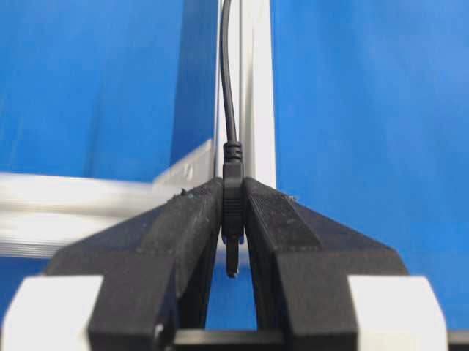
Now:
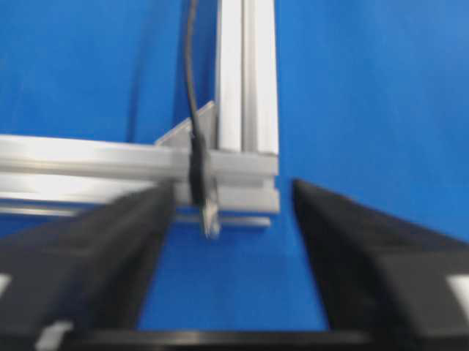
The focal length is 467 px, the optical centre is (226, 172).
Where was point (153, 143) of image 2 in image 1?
[152, 183]
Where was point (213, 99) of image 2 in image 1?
[212, 138]
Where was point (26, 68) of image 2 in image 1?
[26, 109]
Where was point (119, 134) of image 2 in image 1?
[117, 174]
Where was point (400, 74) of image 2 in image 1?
[396, 113]
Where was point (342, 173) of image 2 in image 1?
[340, 214]
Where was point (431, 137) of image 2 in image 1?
[428, 177]
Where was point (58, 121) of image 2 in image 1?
[57, 161]
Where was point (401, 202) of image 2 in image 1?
[399, 243]
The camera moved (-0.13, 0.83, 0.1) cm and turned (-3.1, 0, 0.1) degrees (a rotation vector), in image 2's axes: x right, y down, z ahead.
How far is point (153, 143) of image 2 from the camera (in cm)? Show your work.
Same point in image 1: (152, 183)
Lens distortion: small
With the camera's turn undone = (152, 183) rotated by (3.1, 0, -0.1) degrees = (152, 158)
Disparity in y = 158 - 143 = 15 px
Pixels from centre = 158 - 172 = -14 px
Depth = (focal length · move down - pixels from centre · move ahead) / disparity = (467 · 0.83 - (-14) · 0.1) / 15 = (387.61 - (-1.4)) / 15 = 389.01 / 15 = 25.9 cm
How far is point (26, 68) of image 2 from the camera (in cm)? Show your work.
Same point in image 1: (26, 109)
Lens distortion: small
With the camera's turn undone = (26, 109) rotated by (3.1, 0, -0.1) degrees = (24, 83)
Disparity in y = 83 - 68 = 15 px
Pixels from centre = 83 - 172 = -89 px
Depth = (focal length · move down - pixels from centre · move ahead) / disparity = (467 · 0.83 - (-89) · 0.1) / 15 = (387.61 - (-8.9)) / 15 = 396.51 / 15 = 26.4 cm
